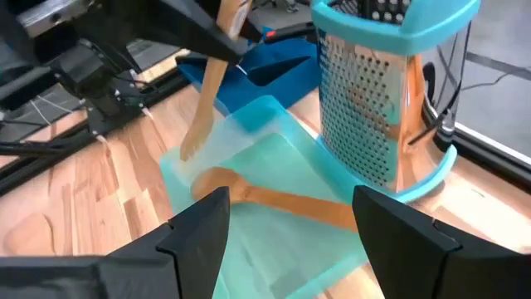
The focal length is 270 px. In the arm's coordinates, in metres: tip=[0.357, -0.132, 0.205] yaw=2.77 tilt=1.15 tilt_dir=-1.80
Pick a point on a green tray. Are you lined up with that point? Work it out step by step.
Green tray: at (274, 248)
Spot straight below the gripper: below the image
Gap right in the image ~ -0.074 m
Gap up in the image ~ 0.073 m
Image right, in the arm's axes = (cos(yaw), sin(yaw)) = (cos(2.77), sin(2.77)) = (-0.932, 0.363)
Image up, in the arm's axes = (-sin(yaw), cos(yaw)) = (-0.363, -0.932)
Move = gap right * image right + gap up * image up = -0.074 * (-0.932, 0.363) + 0.073 * (-0.363, -0.932) = (0.042, -0.095) m
Goal = tip + move = (0.357, -0.132) + (0.042, -0.095) = (0.399, -0.227) m
Length of the move = sqrt(0.042**2 + (-0.095)**2) = 0.104 m
Lined up (within 0.02 m)? 0.104 >= 0.02, so no
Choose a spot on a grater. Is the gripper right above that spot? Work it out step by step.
Grater: at (386, 91)
Spot straight below the gripper: below the image
Gap right in the image ~ 0.068 m
Gap up in the image ~ 0.119 m
Image right, in the arm's axes = (cos(yaw), sin(yaw)) = (cos(2.77), sin(2.77)) = (-0.932, 0.363)
Image up, in the arm's axes = (-sin(yaw), cos(yaw)) = (-0.363, -0.932)
Move = gap right * image right + gap up * image up = 0.068 * (-0.932, 0.363) + 0.119 * (-0.363, -0.932) = (-0.107, -0.086) m
Goal = tip + move = (0.357, -0.132) + (-0.107, -0.086) = (0.250, -0.218) m
Length of the move = sqrt((-0.107)**2 + (-0.086)**2) = 0.137 m
Lined up (within 0.02 m)? 0.137 >= 0.02, so no
